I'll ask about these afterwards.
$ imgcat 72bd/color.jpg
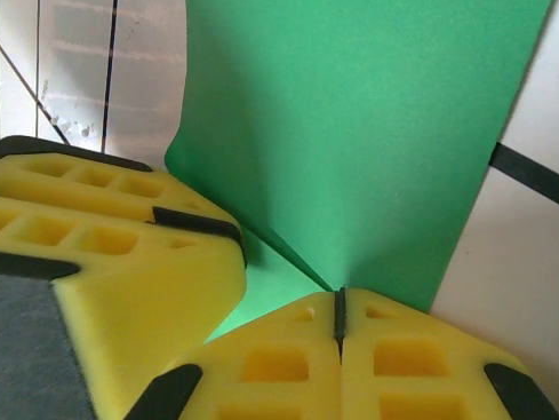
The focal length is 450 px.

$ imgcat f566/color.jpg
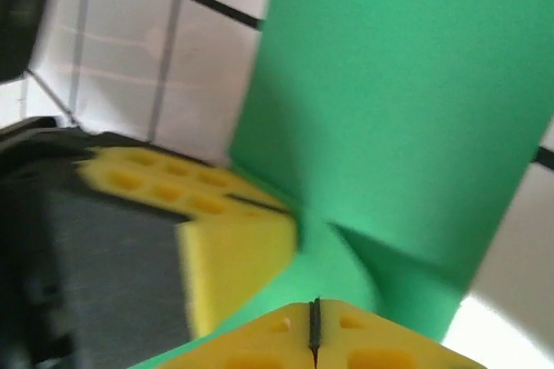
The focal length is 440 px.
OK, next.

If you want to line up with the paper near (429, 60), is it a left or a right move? right
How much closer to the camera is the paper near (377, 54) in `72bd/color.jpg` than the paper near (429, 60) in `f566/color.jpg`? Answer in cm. 2.3cm
